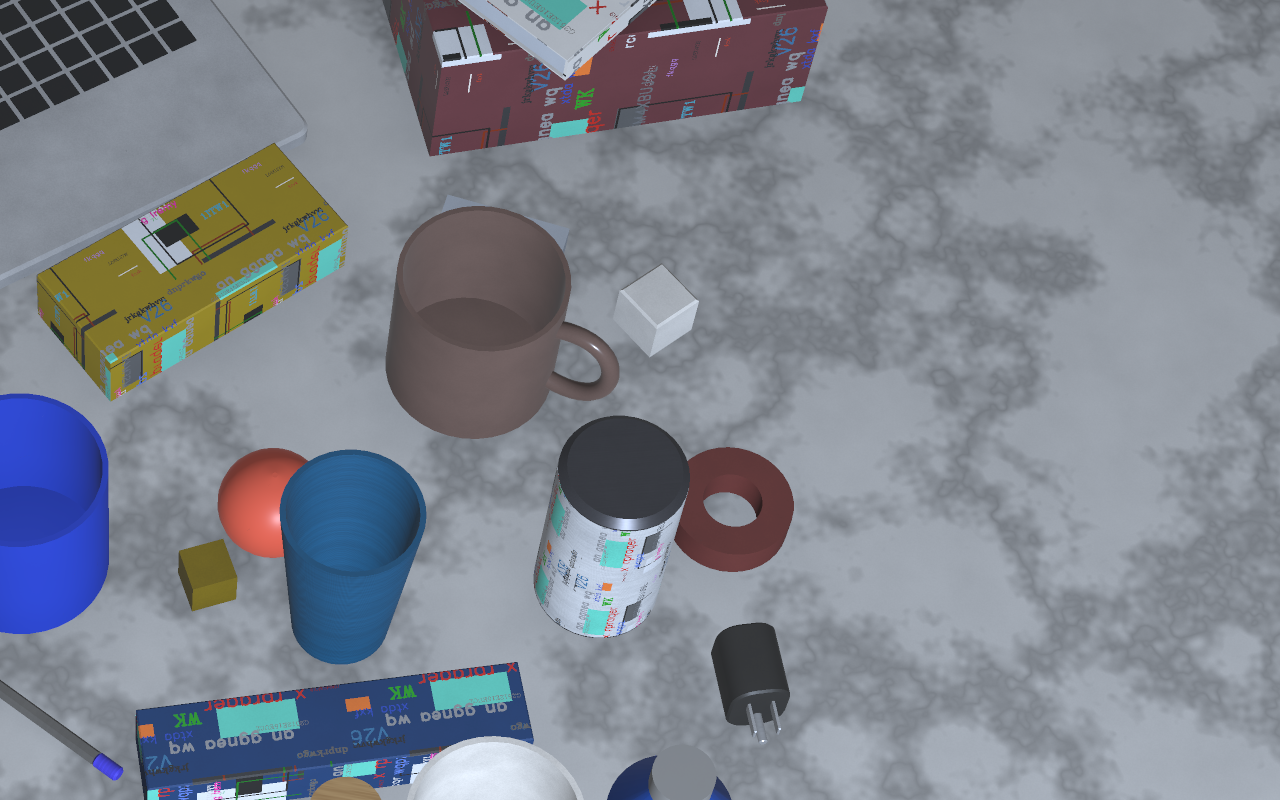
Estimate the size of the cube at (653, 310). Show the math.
Real size ≈ 4.0 cm
Endpoints: (629, 334), (682, 284)
Size in the image = √((682 − 629)² + (334 − 284)²) = 73 px
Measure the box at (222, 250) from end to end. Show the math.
Real size ≈ 16.0 cm
Endpoints: (63, 344), (319, 195)
Size in the image = √((319 − 63)² + (344 − 195)²) = 296 px
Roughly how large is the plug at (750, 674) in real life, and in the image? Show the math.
Real size ≈ 6.1 cm
Endpoints: (739, 625), (766, 742)
Size in the image = √((766 − 739)² + (742 − 625)²) = 120 px
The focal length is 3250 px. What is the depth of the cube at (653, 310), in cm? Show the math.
Distance = focal length × real size ÷ size in the image = 3250 × 4.0 ÷ 73 = 178.1 cm
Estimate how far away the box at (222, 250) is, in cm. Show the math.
Distance = focal length × real size ÷ size in the image = 3250 × 16.0 ÷ 296 = 175.7 cm
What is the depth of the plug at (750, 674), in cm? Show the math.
Distance = focal length × real size ÷ size in the image = 3250 × 6.1 ÷ 120 = 165.2 cm
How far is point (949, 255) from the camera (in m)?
1.85
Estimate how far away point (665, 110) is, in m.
1.87
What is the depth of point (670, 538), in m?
1.63
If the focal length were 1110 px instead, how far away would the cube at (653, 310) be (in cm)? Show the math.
Distance = focal length × real size ÷ size in the image = 1110 × 4.0 ÷ 73 = 60.8 cm
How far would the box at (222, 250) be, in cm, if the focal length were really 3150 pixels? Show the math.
Distance = focal length × real size ÷ size in the image = 3150 × 16.0 ÷ 296 = 170.3 cm
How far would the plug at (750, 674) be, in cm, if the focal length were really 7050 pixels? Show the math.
Distance = focal length × real size ÷ size in the image = 7050 × 6.1 ÷ 120 = 358.4 cm
